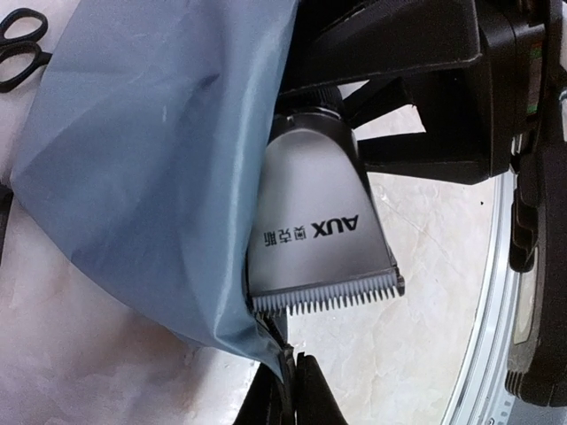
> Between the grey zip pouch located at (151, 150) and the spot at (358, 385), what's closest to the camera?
The grey zip pouch located at (151, 150).
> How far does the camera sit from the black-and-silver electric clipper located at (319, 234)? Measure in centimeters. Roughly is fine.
8 centimeters.
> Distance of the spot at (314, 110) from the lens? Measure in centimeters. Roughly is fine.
9 centimeters.
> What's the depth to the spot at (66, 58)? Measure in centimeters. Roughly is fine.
11 centimeters.
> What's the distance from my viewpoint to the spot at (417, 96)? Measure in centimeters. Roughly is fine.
11 centimeters.
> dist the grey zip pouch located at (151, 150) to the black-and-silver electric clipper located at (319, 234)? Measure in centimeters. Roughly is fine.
6 centimeters.
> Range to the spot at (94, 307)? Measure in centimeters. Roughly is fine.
11 centimeters.
